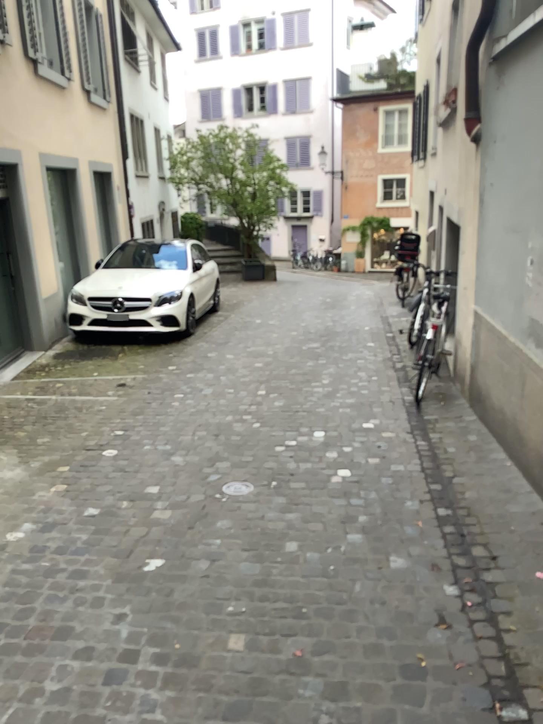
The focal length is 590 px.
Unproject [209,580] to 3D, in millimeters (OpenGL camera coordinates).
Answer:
(-274, -1012, -2646)

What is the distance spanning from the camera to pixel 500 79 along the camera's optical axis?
12.8 ft

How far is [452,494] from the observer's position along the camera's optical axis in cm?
339

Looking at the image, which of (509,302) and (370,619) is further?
(509,302)

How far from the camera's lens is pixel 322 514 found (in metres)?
3.22

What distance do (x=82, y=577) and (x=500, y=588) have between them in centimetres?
185

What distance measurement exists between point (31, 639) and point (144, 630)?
43cm

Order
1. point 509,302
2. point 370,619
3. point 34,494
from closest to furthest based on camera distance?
point 370,619 → point 34,494 → point 509,302

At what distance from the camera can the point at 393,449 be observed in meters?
4.11

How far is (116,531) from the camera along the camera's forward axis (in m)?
3.09

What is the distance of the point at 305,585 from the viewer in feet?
8.50

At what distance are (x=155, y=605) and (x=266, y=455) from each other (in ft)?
5.64

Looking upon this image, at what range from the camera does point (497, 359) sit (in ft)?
13.7

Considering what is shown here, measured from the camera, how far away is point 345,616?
7.81 feet

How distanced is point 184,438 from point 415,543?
2.11 metres

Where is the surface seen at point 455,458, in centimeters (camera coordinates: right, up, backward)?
(122, -69, -389)

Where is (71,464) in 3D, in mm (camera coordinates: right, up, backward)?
(-1365, -751, -4035)

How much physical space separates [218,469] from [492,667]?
2141 mm

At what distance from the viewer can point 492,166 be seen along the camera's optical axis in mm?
4180

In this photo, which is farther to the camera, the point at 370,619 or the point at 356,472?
the point at 356,472

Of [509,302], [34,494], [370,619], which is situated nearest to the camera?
[370,619]

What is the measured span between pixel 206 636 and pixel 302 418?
2.68m
